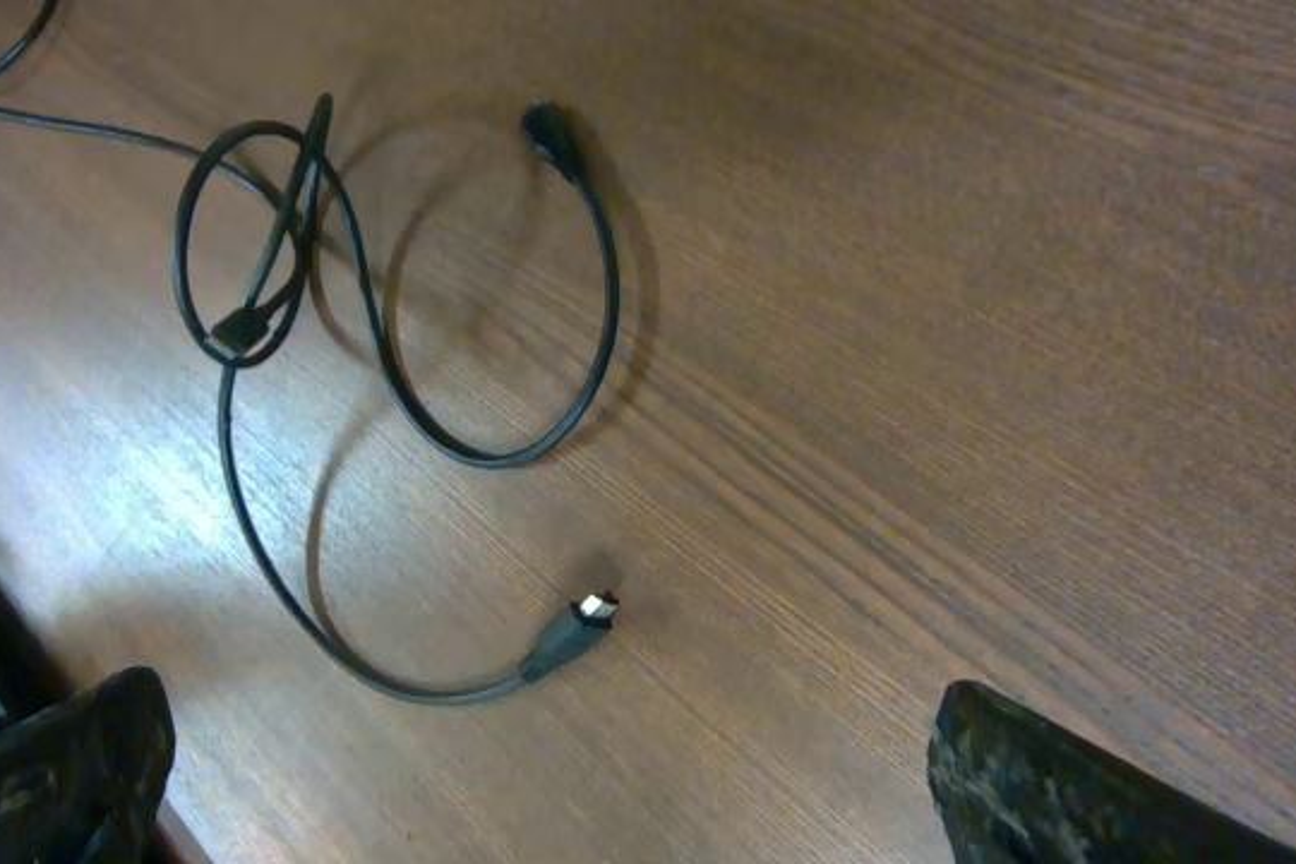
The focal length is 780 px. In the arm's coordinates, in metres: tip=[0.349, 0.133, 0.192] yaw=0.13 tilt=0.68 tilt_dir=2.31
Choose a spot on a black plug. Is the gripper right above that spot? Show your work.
Black plug: at (546, 123)
Spot straight below the gripper: (796, 591)
Gap right in the picture ≈ -0.099 m
Gap up in the picture ≈ 0.194 m
Picture right, in the arm's axes = (cos(yaw), sin(yaw)) = (cos(0.13), sin(0.13)) = (0.992, 0.130)
Picture up, in the arm's axes = (-sin(yaw), cos(yaw)) = (-0.130, 0.992)
Move = gap right * picture right + gap up * picture up = -0.099 * (0.992, 0.130) + 0.194 * (-0.130, 0.992) = (-0.123, 0.180) m
Goal = tip + move = (0.349, 0.133) + (-0.123, 0.180) = (0.226, 0.313) m
Length of the move = sqrt((-0.123)^2 + 0.180^2) = 0.218 m
Lined up (within 0.02 m)? 0.218 >= 0.02, so no
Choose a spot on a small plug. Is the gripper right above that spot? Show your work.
Small plug: at (577, 627)
Spot straight below the gripper: (796, 591)
Gap right in the picture ≈ -0.083 m
Gap up in the picture ≈ -0.017 m
Picture right, in the arm's axes = (cos(yaw), sin(yaw)) = (cos(0.13), sin(0.13)) = (0.992, 0.130)
Picture up, in the arm's axes = (-sin(yaw), cos(yaw)) = (-0.130, 0.992)
Move = gap right * picture right + gap up * picture up = -0.083 * (0.992, 0.130) + (-0.017) * (-0.130, 0.992) = (-0.080, -0.028) m
Goal = tip + move = (0.349, 0.133) + (-0.080, -0.028) = (0.269, 0.105) m
Length of the move = sqrt((-0.080)^2 + (-0.028)^2) = 0.085 m
Lined up (within 0.02 m)? 0.085 >= 0.02, so no
